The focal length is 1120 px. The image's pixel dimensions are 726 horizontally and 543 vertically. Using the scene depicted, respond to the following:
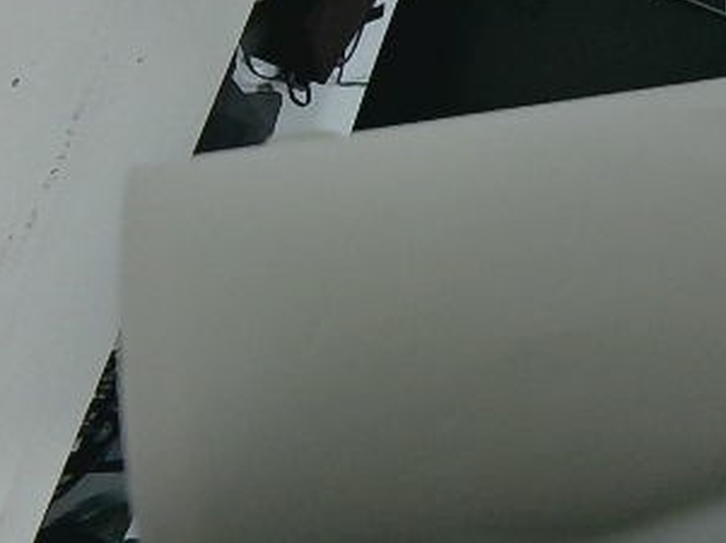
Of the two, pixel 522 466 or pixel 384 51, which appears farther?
pixel 384 51

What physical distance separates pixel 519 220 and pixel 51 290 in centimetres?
53.5

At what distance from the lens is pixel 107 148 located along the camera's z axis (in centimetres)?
60.5

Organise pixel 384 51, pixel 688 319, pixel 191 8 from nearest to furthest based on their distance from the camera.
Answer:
pixel 688 319 → pixel 191 8 → pixel 384 51

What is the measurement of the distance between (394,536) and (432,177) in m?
0.038

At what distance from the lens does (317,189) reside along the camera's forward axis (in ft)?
0.404

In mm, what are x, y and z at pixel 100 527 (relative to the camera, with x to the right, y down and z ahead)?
(-197, 194, 891)

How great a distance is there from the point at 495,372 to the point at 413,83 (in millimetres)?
722

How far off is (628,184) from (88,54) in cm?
47.8

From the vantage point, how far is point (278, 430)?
0.378 feet

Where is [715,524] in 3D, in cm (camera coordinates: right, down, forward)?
(3.6, 2.6, 11.1)

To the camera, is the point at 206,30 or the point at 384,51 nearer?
the point at 206,30

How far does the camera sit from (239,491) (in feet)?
0.385

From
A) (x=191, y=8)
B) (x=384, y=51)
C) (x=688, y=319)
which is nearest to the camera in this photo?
(x=688, y=319)

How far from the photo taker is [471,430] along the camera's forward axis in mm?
111

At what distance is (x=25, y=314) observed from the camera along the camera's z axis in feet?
1.997

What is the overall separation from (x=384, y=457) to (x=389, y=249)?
0.021 metres

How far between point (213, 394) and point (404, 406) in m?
0.020

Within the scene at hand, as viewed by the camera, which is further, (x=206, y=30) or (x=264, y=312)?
(x=206, y=30)

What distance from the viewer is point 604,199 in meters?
0.113

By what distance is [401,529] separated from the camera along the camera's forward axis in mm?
115

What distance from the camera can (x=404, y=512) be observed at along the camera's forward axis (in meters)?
0.114

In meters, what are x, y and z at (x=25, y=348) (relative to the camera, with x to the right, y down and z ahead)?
(-0.177, 0.041, 0.623)
